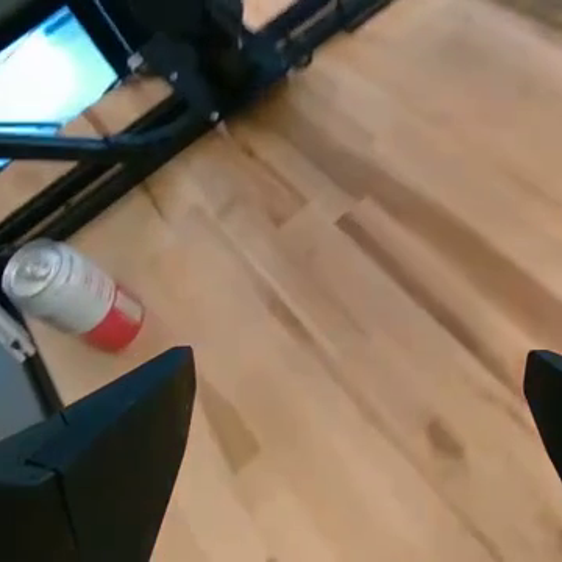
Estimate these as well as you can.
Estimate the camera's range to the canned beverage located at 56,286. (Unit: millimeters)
404 mm

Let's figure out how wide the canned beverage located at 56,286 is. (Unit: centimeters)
6 cm

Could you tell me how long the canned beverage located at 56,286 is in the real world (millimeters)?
126 mm

